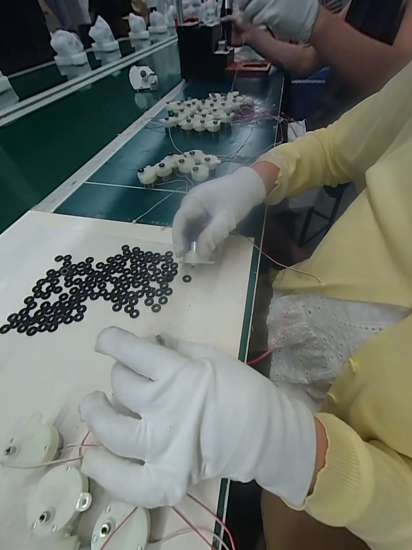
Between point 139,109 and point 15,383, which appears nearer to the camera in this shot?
point 15,383

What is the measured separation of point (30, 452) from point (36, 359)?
0.091 m

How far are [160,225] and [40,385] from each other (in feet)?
0.799

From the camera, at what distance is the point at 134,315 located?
25.1 cm

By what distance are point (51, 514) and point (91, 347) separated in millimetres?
120

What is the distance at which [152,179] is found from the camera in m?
0.397

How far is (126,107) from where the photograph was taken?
33.14 inches

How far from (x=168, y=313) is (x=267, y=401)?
135 millimetres

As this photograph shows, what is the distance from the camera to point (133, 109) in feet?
2.857

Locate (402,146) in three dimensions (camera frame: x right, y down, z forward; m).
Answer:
(0.182, -0.118, 0.207)

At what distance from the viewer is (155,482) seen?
136mm

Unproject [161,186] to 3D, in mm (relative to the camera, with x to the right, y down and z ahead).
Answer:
(-82, -162, 410)

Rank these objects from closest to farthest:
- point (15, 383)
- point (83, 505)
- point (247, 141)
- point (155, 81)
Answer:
point (83, 505), point (15, 383), point (247, 141), point (155, 81)

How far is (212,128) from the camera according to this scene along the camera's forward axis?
1.714 feet

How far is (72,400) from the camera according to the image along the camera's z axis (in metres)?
0.200

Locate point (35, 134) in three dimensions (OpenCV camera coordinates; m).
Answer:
(-0.574, -0.473, 0.752)

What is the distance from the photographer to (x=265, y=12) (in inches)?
17.01

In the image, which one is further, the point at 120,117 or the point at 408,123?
the point at 120,117

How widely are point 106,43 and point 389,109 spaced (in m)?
1.689

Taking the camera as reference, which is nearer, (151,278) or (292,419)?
(292,419)

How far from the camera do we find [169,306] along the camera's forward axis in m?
0.257

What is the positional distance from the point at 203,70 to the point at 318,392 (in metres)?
1.091

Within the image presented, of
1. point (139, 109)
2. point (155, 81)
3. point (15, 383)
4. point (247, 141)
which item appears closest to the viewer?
point (15, 383)
